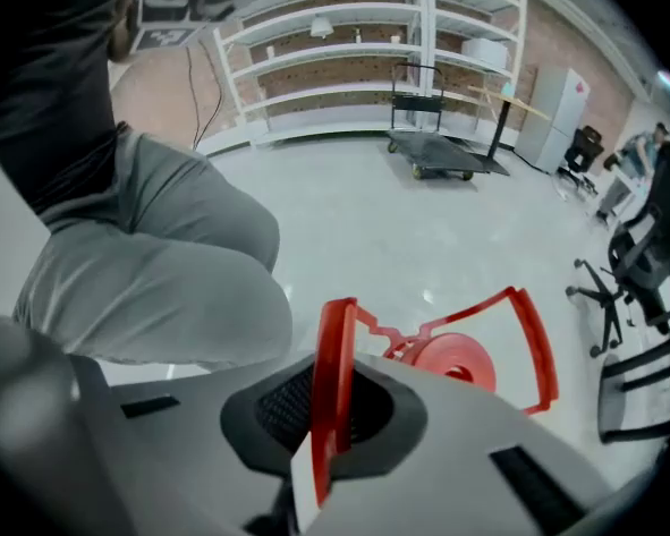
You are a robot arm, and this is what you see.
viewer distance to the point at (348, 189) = 1168 mm
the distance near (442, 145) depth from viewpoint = 1136 mm
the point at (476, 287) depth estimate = 664 mm
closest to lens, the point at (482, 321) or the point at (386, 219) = The point at (482, 321)
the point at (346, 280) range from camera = 773 mm
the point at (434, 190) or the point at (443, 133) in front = The point at (434, 190)
